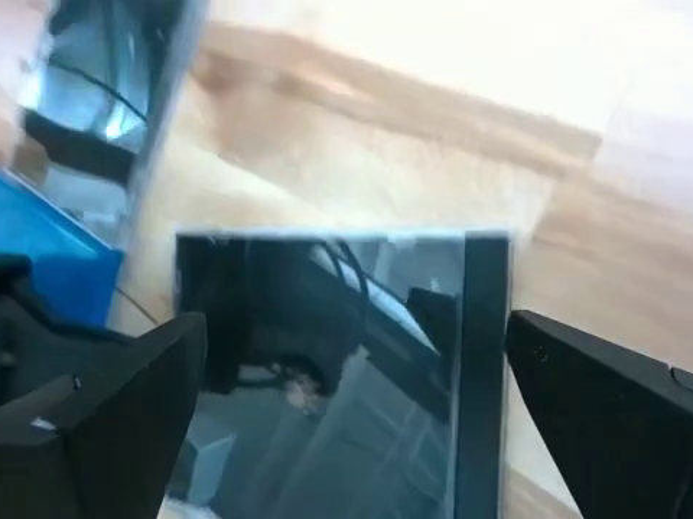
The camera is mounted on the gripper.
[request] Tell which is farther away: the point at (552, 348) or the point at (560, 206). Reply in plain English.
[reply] I'd go with the point at (560, 206).
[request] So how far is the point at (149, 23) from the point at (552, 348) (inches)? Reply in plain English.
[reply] Straight line: 9.5 inches.
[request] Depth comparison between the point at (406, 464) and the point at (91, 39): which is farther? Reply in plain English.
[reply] The point at (91, 39), by depth.
